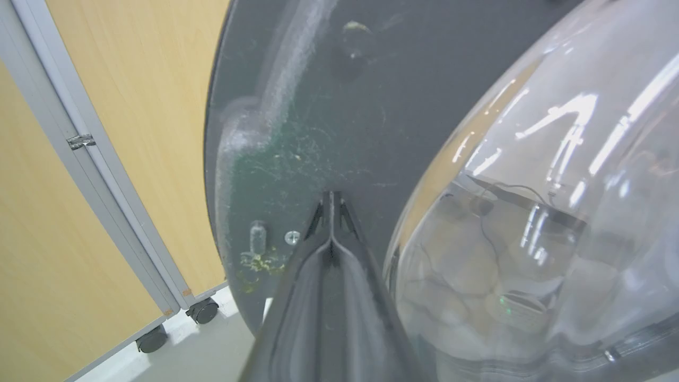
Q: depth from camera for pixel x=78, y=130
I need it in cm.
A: about 40 centimetres
